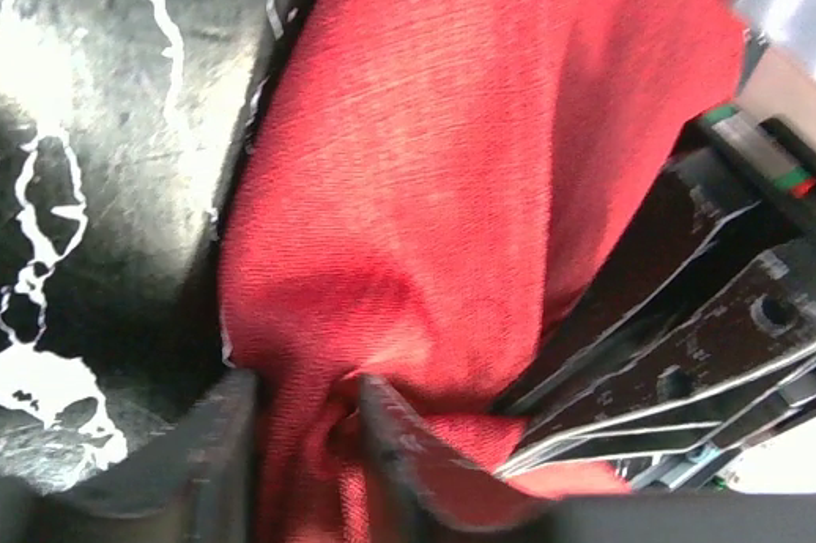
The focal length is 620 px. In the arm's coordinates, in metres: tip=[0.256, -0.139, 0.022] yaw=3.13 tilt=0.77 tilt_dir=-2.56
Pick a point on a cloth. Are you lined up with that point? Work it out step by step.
Cloth: at (493, 82)
Going straight down, the gripper lands at: (311, 384)
Error right in the picture ~ 0.044 m
Error up in the picture ~ 0.069 m
Picture right, in the arm's axes = (cos(yaw), sin(yaw)) = (cos(3.13), sin(3.13)) = (-1.000, 0.012)
Picture up, in the arm's axes = (-sin(yaw), cos(yaw)) = (-0.012, -1.000)
Move = error right * picture right + error up * picture up = 0.044 * (-1.000, 0.012) + 0.069 * (-0.012, -1.000) = (-0.045, -0.068) m
New position = tip + move = (0.256, -0.139) + (-0.045, -0.068) = (0.211, -0.207) m
Length of the move = sqrt((-0.045)**2 + (-0.068)**2) = 0.082 m
Lined up (within 0.02 m)? 0.082 >= 0.02, so no
